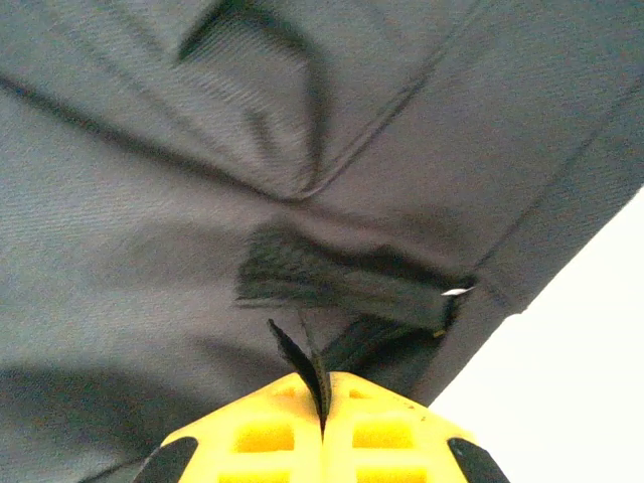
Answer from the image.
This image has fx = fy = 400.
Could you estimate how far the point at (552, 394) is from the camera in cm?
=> around 18.7cm
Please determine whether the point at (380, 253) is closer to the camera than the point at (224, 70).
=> no
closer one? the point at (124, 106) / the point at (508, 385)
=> the point at (124, 106)
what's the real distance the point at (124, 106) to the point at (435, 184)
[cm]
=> around 9.3cm
